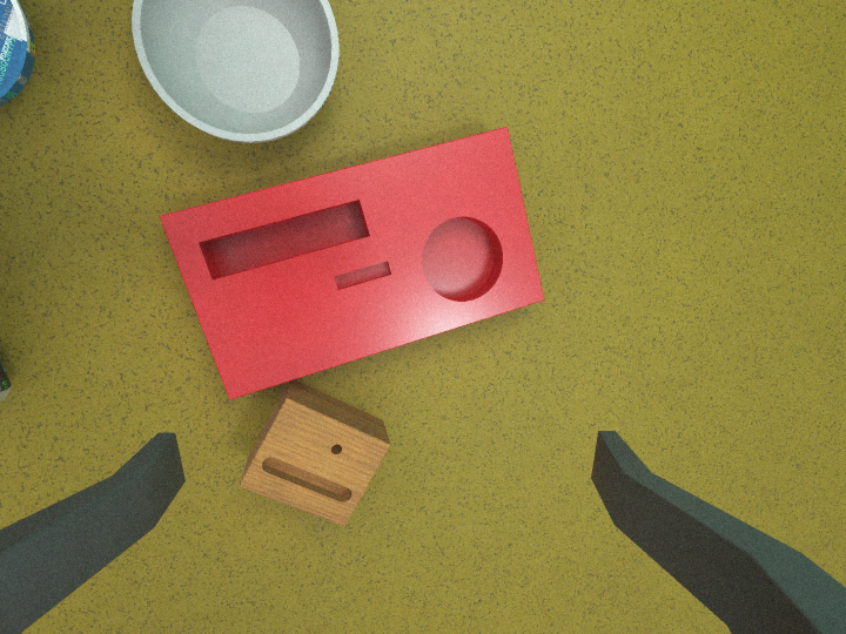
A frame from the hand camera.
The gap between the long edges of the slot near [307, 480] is 0.009 m.
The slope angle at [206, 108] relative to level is 49°.
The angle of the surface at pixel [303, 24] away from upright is 43°.
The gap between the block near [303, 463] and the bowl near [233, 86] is 0.130 m.
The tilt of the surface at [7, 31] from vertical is 90°.
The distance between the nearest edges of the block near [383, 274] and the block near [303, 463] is 0.005 m.
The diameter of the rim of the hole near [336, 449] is 0.006 m.
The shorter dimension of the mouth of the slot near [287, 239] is 0.020 m.
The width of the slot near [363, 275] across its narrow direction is 0.008 m.
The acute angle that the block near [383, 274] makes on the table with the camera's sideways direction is 15°.
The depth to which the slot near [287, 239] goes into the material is 0.023 m.
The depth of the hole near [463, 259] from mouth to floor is 0.016 m.
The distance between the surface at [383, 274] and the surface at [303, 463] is 0.112 m.
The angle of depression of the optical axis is 75°.
